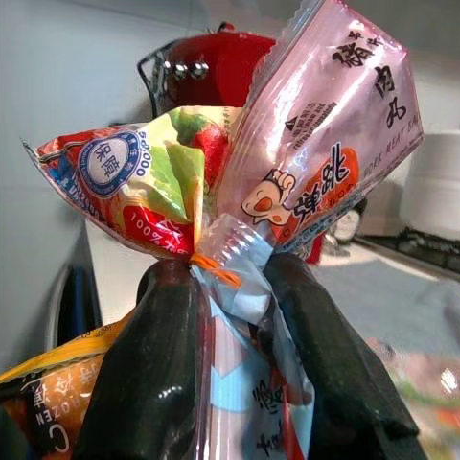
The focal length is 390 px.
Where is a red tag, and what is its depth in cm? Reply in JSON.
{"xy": [148, 225], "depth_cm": 9.1}
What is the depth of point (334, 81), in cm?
8.6
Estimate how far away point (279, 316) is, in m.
0.076
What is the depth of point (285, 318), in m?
0.074
